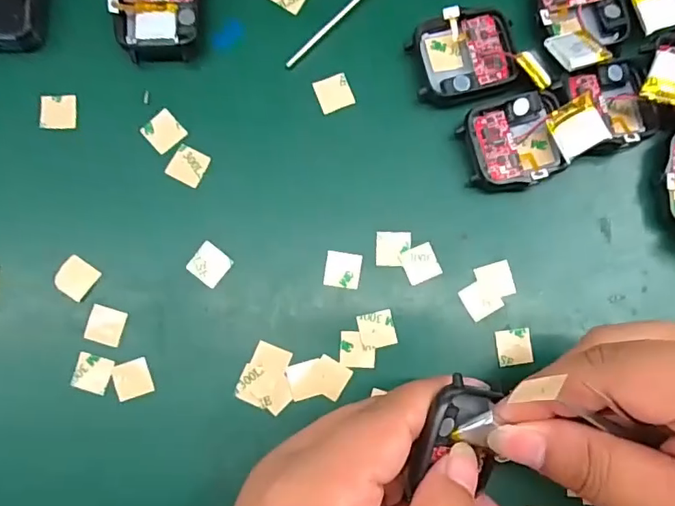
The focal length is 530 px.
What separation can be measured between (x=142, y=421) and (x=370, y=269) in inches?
4.65

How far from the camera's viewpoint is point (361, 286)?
23.1 cm

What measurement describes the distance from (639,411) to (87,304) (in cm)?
21.8

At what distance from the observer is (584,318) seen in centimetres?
22.5

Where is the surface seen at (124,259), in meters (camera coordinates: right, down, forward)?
(-0.093, 0.004, 0.237)

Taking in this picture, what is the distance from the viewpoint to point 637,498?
15.0 cm

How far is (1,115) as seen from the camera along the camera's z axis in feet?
0.820

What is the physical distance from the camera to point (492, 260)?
231mm

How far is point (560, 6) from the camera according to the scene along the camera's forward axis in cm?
23.9

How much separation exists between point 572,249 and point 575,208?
0.059 feet

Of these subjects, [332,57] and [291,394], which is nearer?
[291,394]

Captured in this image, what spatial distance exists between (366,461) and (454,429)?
0.038m

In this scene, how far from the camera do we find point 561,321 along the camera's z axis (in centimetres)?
22.5

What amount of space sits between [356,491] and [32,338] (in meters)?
0.161

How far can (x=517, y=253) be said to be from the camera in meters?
0.230

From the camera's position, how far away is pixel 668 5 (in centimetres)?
23.2

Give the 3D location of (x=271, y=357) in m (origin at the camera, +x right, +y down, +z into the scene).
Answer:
(-0.028, 0.046, 0.226)

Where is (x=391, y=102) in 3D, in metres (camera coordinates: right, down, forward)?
(0.025, -0.067, 0.243)

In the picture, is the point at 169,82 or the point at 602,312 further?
the point at 169,82

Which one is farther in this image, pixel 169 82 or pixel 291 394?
pixel 169 82
